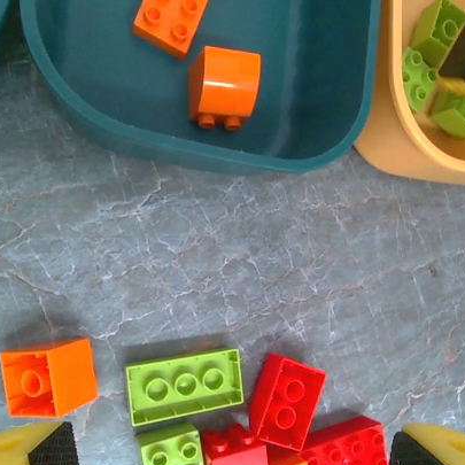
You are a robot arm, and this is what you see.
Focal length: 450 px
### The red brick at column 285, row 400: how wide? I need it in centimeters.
3.8 centimeters.

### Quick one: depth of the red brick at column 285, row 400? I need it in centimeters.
26.2 centimeters.

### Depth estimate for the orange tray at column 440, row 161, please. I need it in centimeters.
24.6 centimeters.

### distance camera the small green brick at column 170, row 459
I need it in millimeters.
236 millimeters.

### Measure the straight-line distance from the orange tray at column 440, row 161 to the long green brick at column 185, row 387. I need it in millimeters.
188 millimeters.

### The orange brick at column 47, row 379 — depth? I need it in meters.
0.211 meters.

